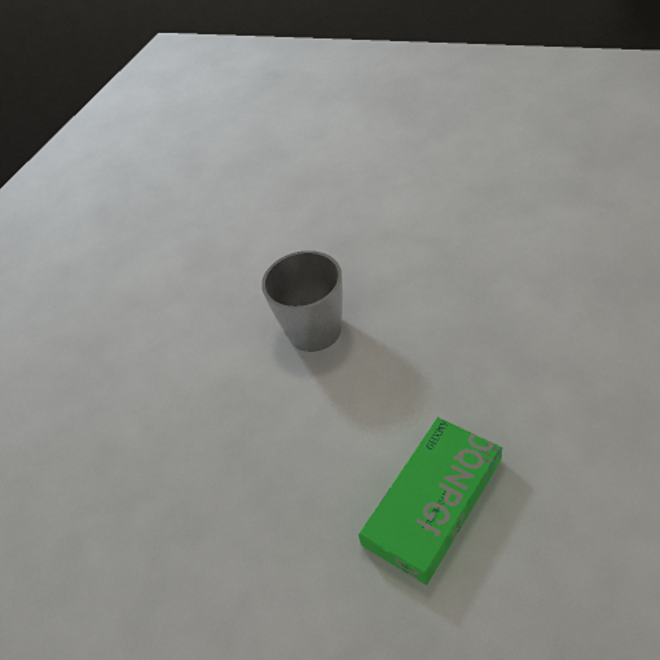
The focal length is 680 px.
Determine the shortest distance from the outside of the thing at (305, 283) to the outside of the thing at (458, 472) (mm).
89 millimetres
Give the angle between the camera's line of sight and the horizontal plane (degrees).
49°
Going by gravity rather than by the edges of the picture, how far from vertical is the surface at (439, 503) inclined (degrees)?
90°
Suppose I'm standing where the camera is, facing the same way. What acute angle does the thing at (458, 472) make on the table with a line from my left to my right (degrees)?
55°
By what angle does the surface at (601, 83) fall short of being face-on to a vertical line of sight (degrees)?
0°
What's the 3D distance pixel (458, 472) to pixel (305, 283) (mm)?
160 millimetres
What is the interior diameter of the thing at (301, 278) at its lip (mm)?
45 millimetres
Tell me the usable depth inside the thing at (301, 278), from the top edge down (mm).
44 millimetres
